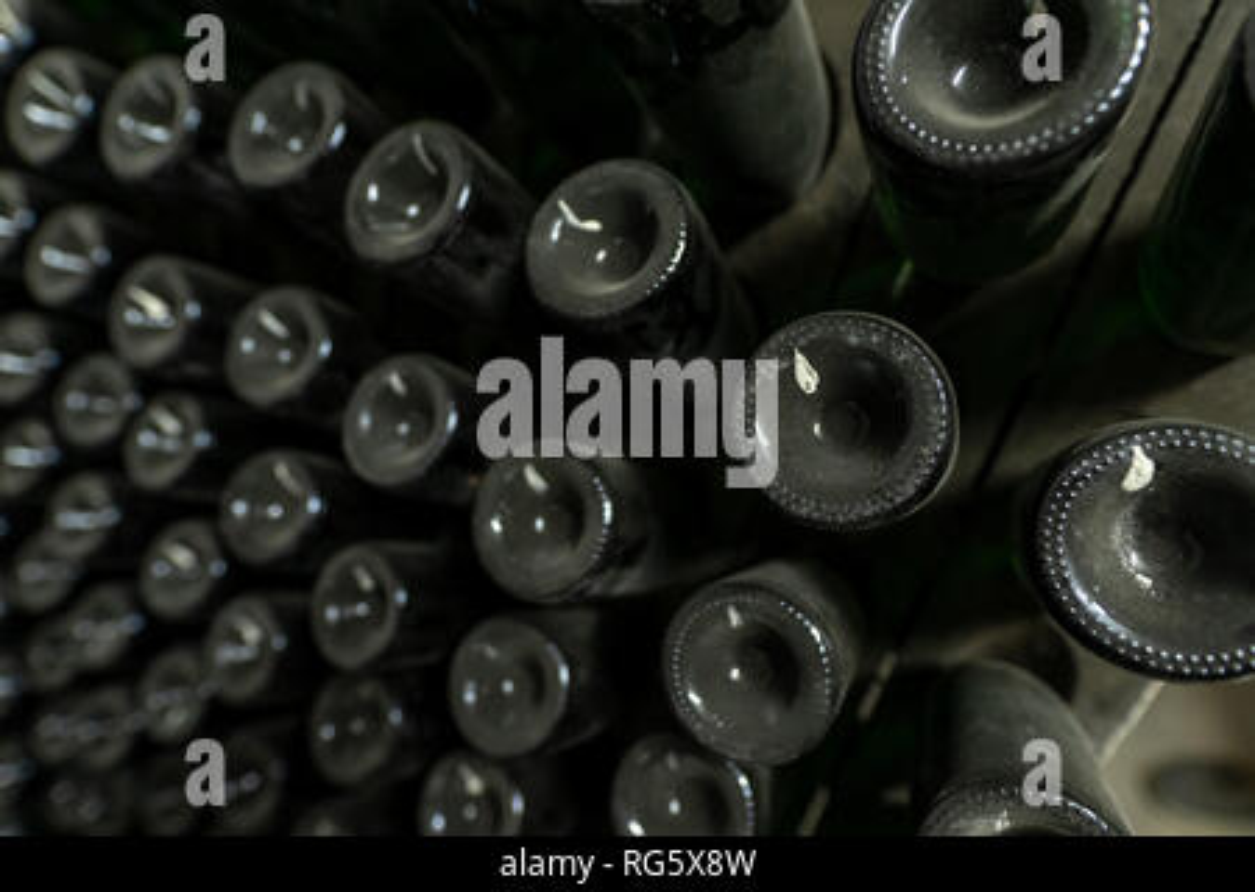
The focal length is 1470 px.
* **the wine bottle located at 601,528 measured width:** 7.3 centimetres.
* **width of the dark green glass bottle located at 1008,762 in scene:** 7.9 centimetres.
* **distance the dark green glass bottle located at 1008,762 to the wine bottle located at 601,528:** 22.5 centimetres.
